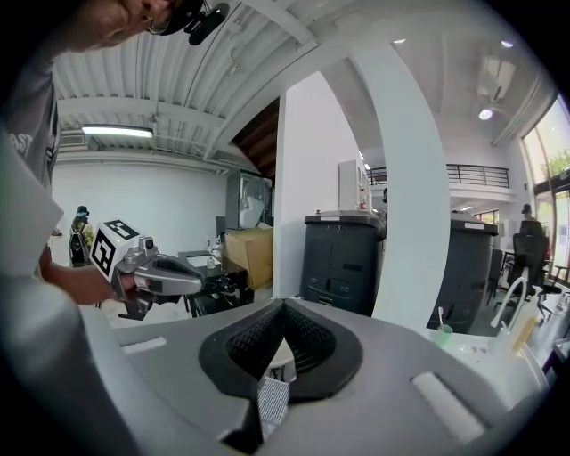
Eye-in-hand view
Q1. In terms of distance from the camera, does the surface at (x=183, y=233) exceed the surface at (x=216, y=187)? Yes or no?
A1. No.

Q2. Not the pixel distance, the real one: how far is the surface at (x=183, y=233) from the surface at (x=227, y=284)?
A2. 248 centimeters.

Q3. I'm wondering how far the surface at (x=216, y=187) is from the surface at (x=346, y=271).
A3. 345 centimeters.

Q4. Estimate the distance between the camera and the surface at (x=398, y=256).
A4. 37 centimeters.

